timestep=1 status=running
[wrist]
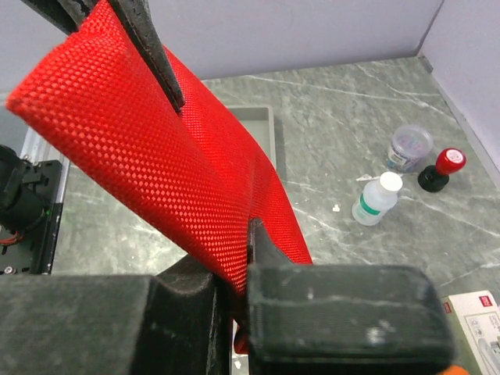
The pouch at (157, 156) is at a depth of 72 mm.
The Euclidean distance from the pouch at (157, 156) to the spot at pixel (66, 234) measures 486 mm.
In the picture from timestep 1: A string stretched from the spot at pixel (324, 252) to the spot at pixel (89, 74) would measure 426 mm.
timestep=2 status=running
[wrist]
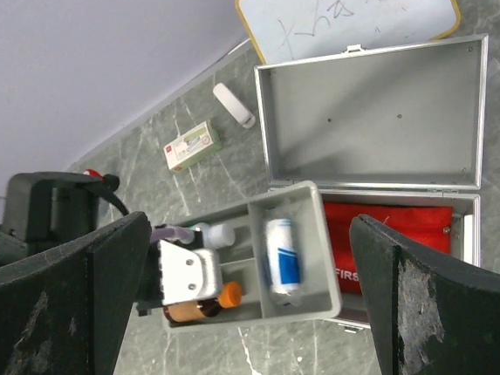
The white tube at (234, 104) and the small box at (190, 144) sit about 115 mm from each other.
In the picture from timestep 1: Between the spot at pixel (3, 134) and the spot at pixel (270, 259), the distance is 685 mm.
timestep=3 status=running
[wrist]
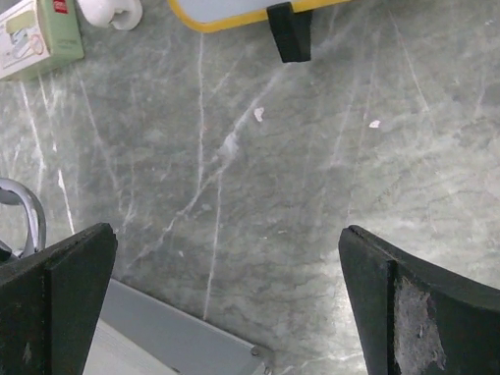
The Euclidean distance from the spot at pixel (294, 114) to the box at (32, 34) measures 242 mm.
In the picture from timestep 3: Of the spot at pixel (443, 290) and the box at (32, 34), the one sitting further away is the box at (32, 34).
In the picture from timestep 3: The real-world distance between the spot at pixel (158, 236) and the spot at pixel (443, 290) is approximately 286 mm.
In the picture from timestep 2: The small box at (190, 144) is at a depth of 670 mm.
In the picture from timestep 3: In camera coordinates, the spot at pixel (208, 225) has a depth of 304 mm.
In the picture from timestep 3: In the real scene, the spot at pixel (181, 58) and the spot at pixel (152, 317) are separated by 220 mm, point to point.
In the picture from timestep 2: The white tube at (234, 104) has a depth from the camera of 640 mm.
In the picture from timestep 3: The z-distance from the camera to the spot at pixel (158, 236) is 339 mm.
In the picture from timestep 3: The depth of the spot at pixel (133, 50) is 311 mm.
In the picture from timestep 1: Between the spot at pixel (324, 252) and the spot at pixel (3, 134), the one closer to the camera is the spot at pixel (324, 252).
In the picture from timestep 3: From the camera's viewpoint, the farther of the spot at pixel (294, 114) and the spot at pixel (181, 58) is the spot at pixel (181, 58).
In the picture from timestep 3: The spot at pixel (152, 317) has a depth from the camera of 338 mm.
